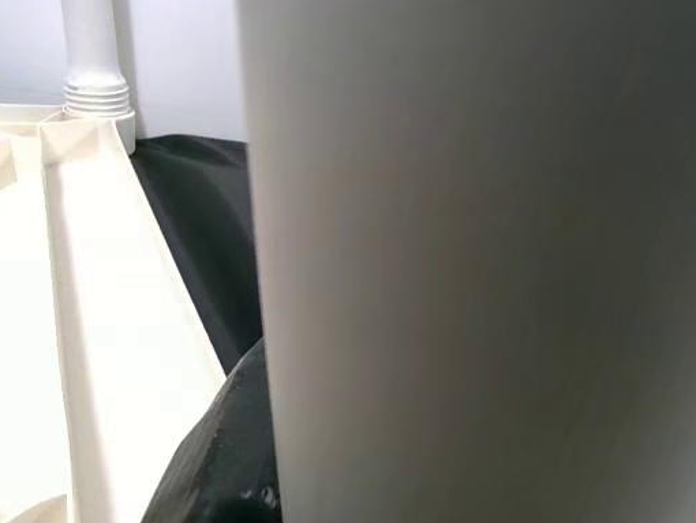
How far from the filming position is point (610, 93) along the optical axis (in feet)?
0.132

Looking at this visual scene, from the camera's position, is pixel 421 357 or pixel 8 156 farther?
pixel 8 156

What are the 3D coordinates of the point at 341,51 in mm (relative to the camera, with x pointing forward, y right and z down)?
(45, 0, -17)

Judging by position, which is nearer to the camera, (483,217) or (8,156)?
(483,217)

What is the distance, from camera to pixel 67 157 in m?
0.531

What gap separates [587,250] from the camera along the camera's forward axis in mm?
44

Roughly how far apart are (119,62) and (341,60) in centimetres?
61.1

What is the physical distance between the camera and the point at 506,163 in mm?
43

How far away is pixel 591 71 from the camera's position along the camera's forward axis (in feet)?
0.131

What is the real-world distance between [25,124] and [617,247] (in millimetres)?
560

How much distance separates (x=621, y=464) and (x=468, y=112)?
0.038 m

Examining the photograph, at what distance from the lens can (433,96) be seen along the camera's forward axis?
0.142 ft

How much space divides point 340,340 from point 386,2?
30 millimetres

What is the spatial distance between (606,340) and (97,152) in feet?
1.911

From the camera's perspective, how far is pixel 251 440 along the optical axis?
0.200ft

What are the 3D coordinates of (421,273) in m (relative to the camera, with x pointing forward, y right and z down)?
(0.048, 0.006, 0.001)

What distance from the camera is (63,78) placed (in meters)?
0.566

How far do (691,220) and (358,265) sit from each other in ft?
0.092

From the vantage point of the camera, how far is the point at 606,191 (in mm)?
42

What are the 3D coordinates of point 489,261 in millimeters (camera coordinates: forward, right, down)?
(46, 12, 0)
